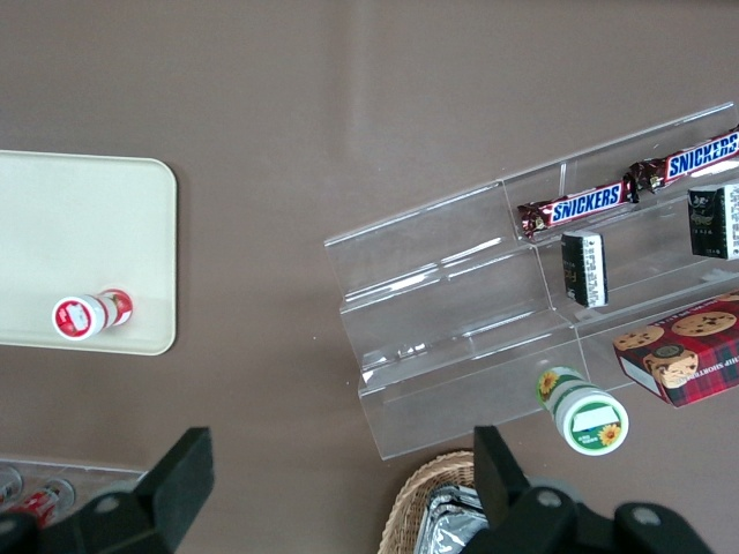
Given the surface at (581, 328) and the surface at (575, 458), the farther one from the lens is the surface at (575, 458).
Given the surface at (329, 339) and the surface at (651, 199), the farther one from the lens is the surface at (329, 339).
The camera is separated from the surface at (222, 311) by 24 inches.
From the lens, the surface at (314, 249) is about 23 inches away.
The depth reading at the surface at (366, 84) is 22 inches.
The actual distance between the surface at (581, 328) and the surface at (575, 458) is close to 9 inches.
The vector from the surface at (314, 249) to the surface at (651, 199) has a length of 15 inches.
